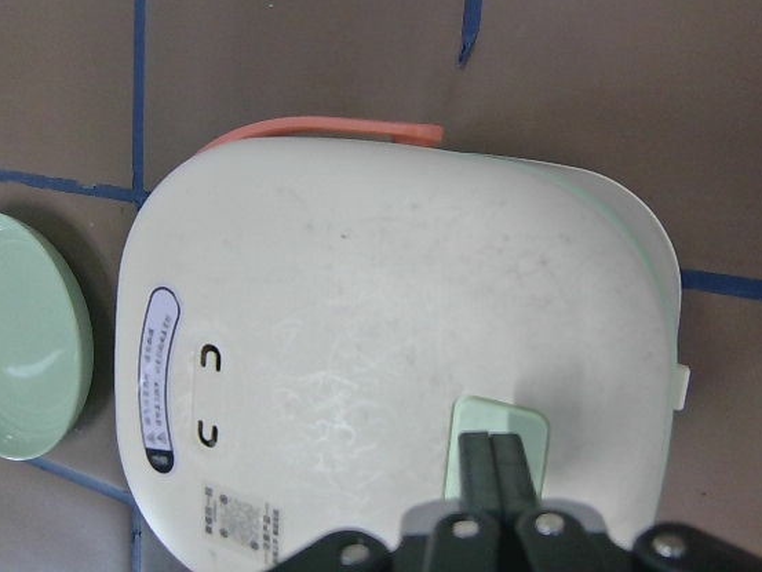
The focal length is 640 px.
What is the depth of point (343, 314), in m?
0.180
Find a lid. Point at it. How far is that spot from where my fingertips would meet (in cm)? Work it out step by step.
Where the fingertips would meet: pixel (489, 472), depth ~ 16.0 cm
Lid: pixel (357, 325), depth ~ 17.9 cm
Forward = object depth - fingertip depth = 17.9 - 16.0 = 1.9 cm
Right of the fingertips ~ -3.5 cm
Down from the fingertips ~ -3.4 cm
Straight-line distance = sqrt(forward**2 + right**2 + down**2) = sqrt(1.9**2 + (-3.5)**2 + (-3.4)**2) = 5.2 cm
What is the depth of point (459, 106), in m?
0.357
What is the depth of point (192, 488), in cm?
20.9
